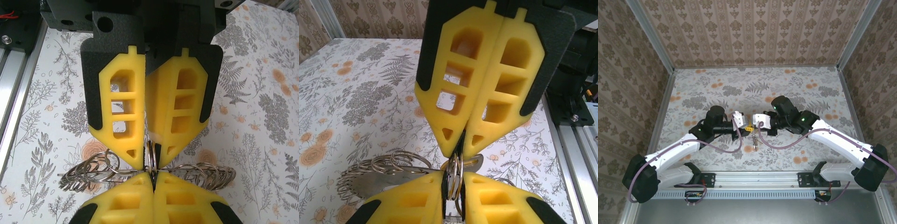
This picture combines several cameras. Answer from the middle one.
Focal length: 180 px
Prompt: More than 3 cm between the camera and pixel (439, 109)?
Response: Yes

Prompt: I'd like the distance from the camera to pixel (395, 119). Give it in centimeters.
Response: I'd say 38.4 cm.

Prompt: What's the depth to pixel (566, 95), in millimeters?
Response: It's roughly 380 mm from the lens.

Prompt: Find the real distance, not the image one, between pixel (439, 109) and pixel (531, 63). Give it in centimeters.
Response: I get 4.0 cm.

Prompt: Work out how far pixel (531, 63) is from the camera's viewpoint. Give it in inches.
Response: 2.7 in.

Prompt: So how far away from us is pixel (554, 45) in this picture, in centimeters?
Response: 6.6 cm, roughly.

